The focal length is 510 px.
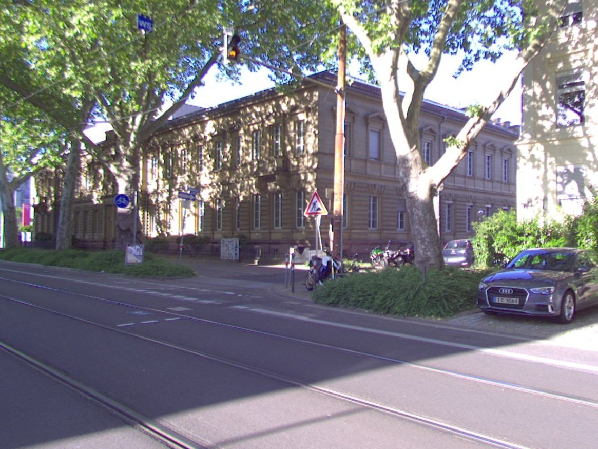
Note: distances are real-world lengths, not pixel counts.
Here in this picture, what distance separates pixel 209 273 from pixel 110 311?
1305 cm

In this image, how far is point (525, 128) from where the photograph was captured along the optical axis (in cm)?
2095

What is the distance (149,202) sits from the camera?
152 feet

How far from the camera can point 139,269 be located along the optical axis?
852 inches

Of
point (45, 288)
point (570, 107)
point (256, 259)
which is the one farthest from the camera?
point (256, 259)

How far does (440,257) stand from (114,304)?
7717mm

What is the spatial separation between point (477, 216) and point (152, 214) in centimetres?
2781

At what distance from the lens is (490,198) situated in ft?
134

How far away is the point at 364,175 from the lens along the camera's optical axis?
32.1 meters

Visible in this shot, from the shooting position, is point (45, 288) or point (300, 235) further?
point (300, 235)

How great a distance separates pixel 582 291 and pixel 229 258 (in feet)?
75.0

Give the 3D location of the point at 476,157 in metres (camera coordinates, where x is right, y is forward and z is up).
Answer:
(14.28, 39.79, 5.22)

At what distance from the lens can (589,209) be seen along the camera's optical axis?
1561cm

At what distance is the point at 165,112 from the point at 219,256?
14.5 m

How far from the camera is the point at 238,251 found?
98.5ft

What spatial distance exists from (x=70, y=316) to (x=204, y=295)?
15.0 feet

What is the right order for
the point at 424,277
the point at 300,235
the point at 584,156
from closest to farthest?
1. the point at 424,277
2. the point at 584,156
3. the point at 300,235

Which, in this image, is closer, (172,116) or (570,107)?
(570,107)

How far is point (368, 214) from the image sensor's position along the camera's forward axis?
1267 inches

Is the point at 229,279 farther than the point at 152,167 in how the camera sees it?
No

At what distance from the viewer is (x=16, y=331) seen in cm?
877

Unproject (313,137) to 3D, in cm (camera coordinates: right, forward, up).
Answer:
(93, 3013, 498)

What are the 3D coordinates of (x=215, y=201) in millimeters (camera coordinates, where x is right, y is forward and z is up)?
(-6036, 38882, 1690)
